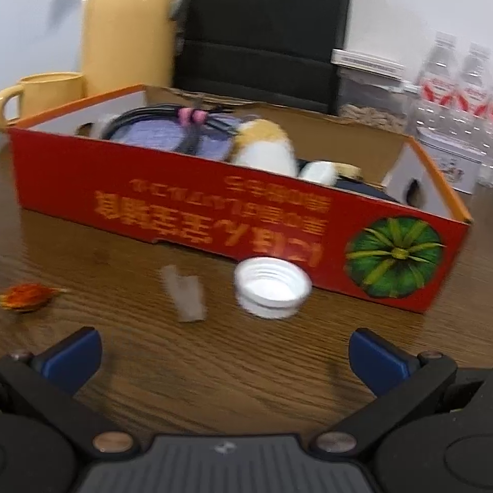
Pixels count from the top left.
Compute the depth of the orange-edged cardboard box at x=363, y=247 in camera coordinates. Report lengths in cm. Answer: 21.1 cm
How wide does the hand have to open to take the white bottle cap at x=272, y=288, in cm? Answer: 4.3 cm
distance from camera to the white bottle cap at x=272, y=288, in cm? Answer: 20.8 cm
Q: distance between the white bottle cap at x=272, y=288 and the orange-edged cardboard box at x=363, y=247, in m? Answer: 0.059 m
